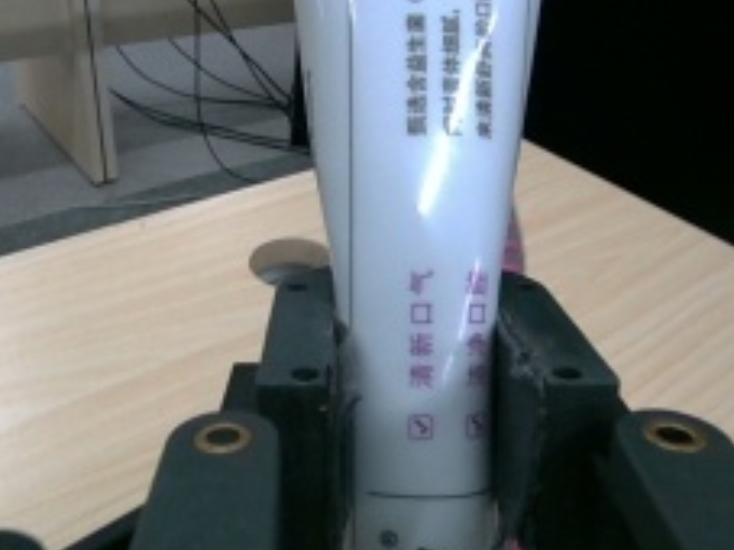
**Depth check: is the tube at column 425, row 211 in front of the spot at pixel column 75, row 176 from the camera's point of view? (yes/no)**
Yes

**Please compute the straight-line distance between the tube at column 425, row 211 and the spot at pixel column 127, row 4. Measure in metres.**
Approximately 1.574 m.

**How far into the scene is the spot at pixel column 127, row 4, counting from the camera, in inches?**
I'd say 57.4 in.

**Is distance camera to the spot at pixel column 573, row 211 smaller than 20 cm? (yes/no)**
No

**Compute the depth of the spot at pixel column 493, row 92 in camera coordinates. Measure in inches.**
Roughly 3.1 in from the viewpoint.

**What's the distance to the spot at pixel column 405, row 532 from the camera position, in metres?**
Close to 0.079 m.

